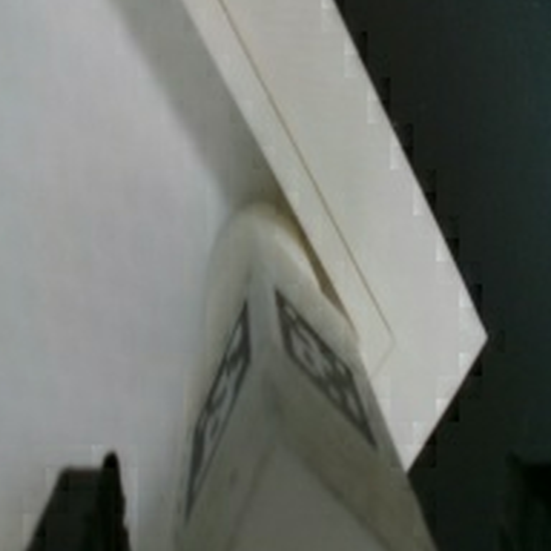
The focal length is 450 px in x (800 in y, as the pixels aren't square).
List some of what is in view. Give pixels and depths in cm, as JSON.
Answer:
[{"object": "leg", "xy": [285, 414], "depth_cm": 5.8}]

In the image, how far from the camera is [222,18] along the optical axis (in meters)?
0.109

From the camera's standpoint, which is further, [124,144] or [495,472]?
[495,472]

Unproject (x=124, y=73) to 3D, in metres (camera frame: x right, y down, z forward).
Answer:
(-0.044, -0.033, 0.133)

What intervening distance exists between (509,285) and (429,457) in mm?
46

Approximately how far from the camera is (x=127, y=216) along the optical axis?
13.9cm

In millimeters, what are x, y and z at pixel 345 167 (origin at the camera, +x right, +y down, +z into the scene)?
(19, -16, 120)

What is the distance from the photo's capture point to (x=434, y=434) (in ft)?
0.553

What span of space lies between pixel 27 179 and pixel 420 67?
0.123 metres

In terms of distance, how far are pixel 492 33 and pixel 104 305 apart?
134mm

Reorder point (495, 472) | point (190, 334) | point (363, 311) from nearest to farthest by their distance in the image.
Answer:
point (363, 311) < point (190, 334) < point (495, 472)

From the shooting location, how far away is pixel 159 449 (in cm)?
15.3

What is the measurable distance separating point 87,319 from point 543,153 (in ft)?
0.512

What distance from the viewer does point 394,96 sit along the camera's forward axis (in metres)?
0.147

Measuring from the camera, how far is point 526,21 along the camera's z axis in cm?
14.9

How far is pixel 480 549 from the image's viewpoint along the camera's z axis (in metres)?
0.179

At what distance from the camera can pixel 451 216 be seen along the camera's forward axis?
0.156 m

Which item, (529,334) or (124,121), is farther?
(529,334)
